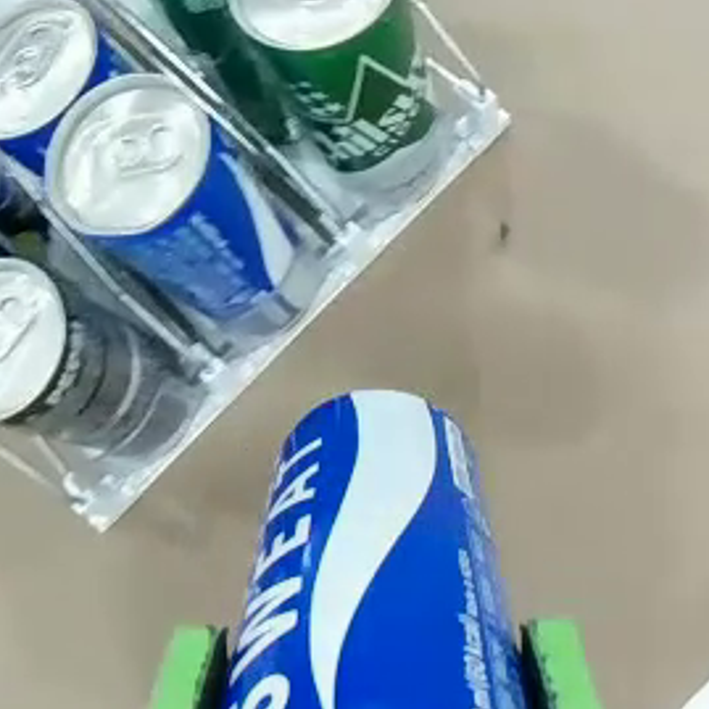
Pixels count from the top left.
The span of the blue-and-white can at <148, 183> from edge to edge is 0.045 meters.
